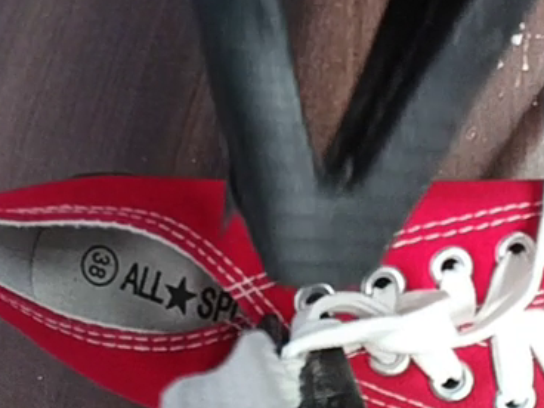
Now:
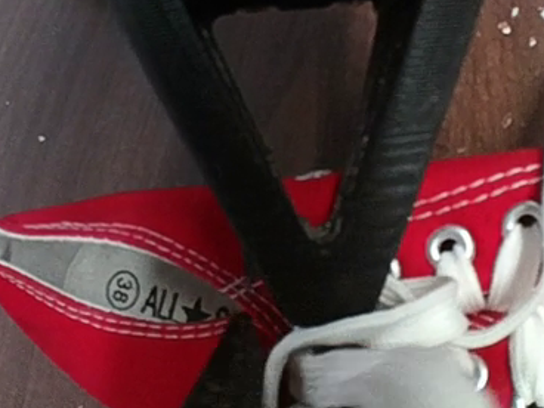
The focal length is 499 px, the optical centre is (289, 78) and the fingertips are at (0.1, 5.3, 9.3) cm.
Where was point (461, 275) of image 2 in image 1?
[457, 293]
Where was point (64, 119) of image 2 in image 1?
[8, 68]
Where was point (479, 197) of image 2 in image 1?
[480, 225]
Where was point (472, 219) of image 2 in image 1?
[472, 244]
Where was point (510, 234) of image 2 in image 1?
[503, 259]
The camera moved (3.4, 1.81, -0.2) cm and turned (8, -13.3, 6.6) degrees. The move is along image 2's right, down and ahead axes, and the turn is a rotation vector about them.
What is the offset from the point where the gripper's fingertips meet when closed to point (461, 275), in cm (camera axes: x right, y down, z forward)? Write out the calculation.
Match in image 1: (457, 293)
Lens distortion: noticeable, but triangulation still works here
Corrected for the turn = (457, 293) rotated by (-8, 13.3, -6.6) degrees = (655, 383)
Parallax in x = 655 − 461 = 194 px
Pixels from centre = 655 − 289 = 366 px
Depth = (focal length × move right − pixels from centre × move ahead) / parallax = (499 × 3.4 − 366 × (-0.2)) / 194 = (1696.6 − (-73.2)) / 194 = 1769.8 / 194 = 9.1 cm
Right of the camera ≈ 3.5 cm
Down from the camera ≈ 4.0 cm
From the fingertips = (right, down, depth) − fingertips = (3.5, 4.0, 9.1) − (0.1, 5.3, 9.3) = (3.4, -1.3, -0.2) cm
Between the fingers? maybe
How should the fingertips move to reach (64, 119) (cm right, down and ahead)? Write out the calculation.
Match in image 1: (8, 68)
Lens distortion: too large to triangulate
Estimated depth ≈ 22.8 cm
Right of the camera ≈ -11.1 cm
Down from the camera ≈ 2.0 cm
From the fingertips = (right, down, depth) − fingertips = (-11.1, 2.0, 22.8) − (0.1, 5.3, 9.3) = (-11.2, -3.3, 13.5) cm
Between the fingers? no
